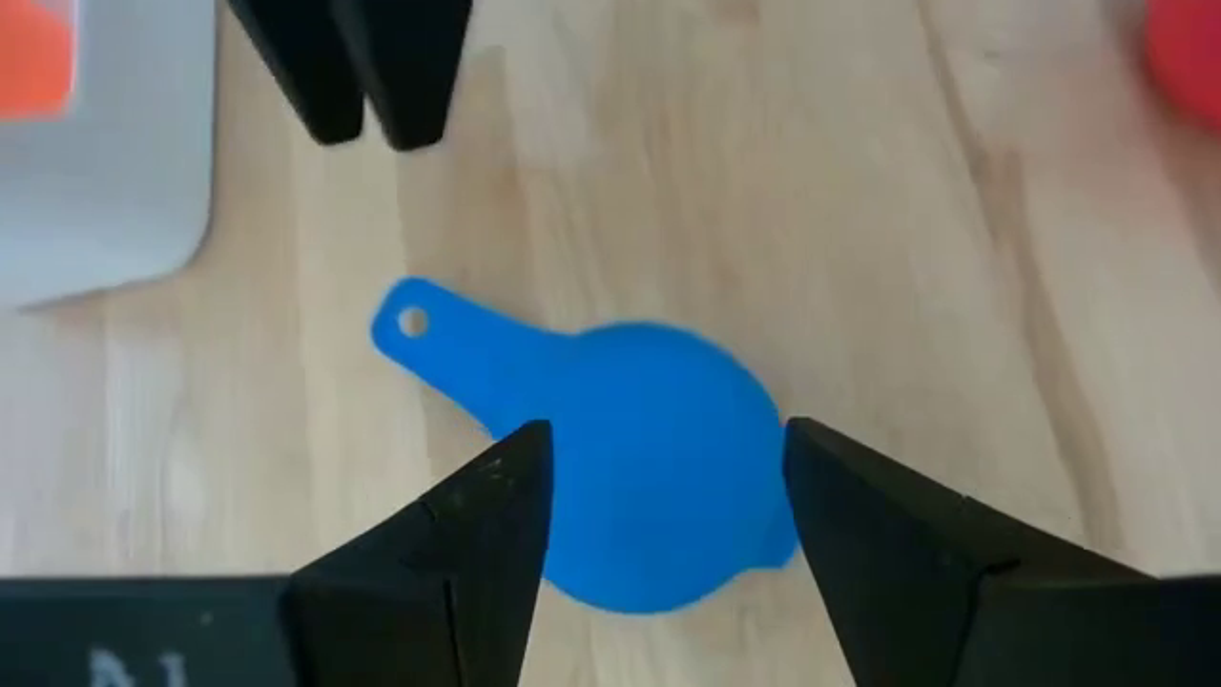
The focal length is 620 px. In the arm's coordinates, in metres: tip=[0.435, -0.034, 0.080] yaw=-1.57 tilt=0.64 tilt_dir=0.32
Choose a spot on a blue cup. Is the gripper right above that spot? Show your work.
Blue cup: pixel (630, 458)
Where the gripper would land: (694, 469)
Gap right in the image ≈ -0.015 m
Gap up in the image ≈ 0.003 m
Image right, in the arm's axes = (cos(yaw), sin(yaw)) = (cos(-1.57), sin(-1.57)) = (0.001, -1.000)
Image up, in the arm's axes = (-sin(yaw), cos(yaw)) = (1.000, 0.001)
Move = gap right × image right + gap up × image up = -0.015 × (0.001, -1.000) + 0.003 × (1.000, 0.001) = (0.003, 0.015) m
New position = tip + move = (0.435, -0.034) + (0.003, 0.015) = (0.438, -0.019) m
Distance to move = √(0.003² + 0.015²) = 0.015 m
Lined up (within 0.02 m)? 0.015 < 0.02, so yes
